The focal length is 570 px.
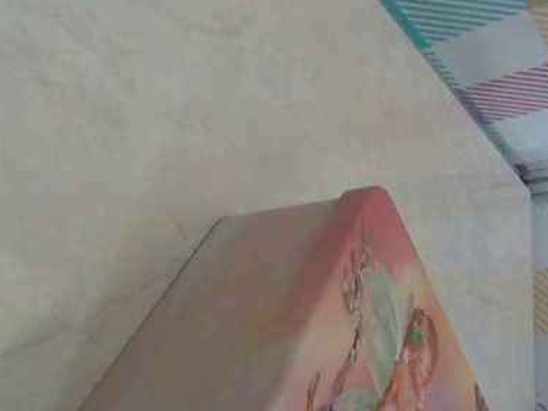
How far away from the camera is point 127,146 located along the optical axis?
0.24 m

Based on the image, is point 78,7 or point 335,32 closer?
point 78,7

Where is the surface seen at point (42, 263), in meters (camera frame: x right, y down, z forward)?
(-0.086, 0.021, 0.202)

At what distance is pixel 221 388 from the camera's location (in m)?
0.18

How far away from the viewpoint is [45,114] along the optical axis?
0.700ft

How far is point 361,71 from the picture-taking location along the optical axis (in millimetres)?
437

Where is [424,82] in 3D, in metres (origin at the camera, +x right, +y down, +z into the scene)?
(0.133, -0.109, 0.532)

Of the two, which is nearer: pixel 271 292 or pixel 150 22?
pixel 271 292

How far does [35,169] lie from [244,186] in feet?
0.41

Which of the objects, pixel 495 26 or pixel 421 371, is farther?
pixel 495 26

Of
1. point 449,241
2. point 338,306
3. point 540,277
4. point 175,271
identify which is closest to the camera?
point 338,306

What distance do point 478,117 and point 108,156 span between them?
0.56m

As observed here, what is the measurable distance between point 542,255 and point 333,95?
1.771ft

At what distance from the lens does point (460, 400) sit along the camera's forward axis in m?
0.28

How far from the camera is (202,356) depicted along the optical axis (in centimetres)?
19.5

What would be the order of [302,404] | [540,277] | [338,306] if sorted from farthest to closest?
[540,277] > [338,306] > [302,404]

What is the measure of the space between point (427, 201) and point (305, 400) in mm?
355

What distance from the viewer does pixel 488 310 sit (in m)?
0.59

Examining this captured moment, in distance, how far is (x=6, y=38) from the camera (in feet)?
0.67

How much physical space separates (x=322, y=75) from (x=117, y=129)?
0.19 m

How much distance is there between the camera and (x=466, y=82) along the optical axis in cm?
63.7

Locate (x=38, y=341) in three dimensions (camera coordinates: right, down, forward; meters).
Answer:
(-0.086, 0.050, 0.196)

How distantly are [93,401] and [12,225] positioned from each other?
73mm
